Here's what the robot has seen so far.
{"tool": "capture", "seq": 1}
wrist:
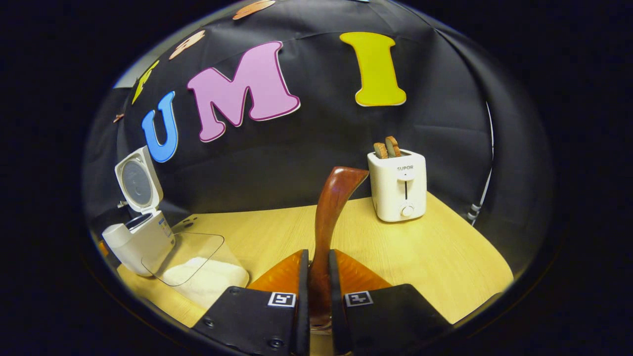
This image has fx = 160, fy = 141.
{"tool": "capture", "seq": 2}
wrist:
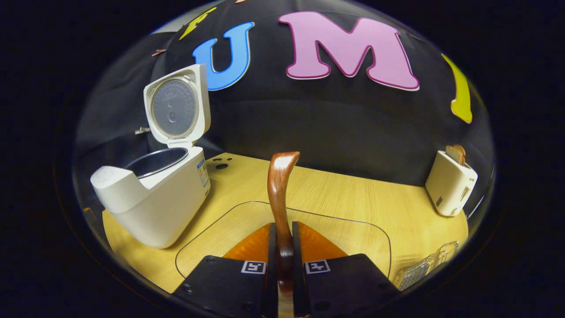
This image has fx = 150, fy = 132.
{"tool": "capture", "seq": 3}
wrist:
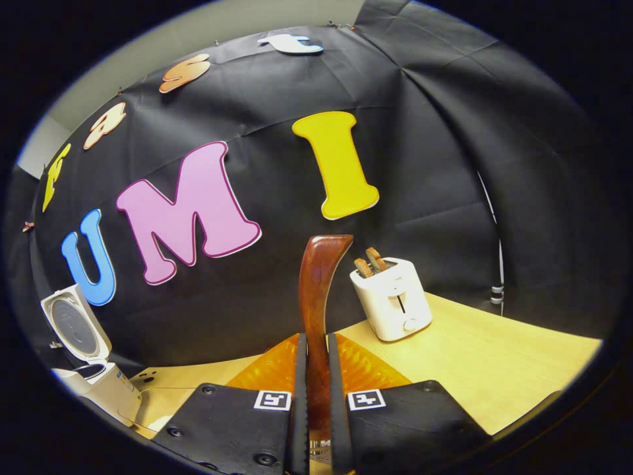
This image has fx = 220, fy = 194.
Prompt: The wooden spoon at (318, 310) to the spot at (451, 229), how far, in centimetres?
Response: about 54.0 cm

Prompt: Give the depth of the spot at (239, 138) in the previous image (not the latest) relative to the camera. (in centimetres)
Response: about 57.3 cm

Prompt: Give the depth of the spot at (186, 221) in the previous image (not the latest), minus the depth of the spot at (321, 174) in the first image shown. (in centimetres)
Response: -29.9 cm

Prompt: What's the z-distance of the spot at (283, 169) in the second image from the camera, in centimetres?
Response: about 11.3 cm

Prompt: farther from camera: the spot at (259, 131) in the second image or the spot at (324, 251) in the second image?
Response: the spot at (259, 131) in the second image

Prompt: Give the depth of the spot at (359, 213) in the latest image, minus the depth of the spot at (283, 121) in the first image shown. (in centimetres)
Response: 12.0 cm

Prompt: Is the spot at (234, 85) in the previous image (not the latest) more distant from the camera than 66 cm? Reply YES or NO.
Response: NO

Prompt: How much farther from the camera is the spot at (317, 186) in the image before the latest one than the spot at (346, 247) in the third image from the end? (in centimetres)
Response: 13.0 cm

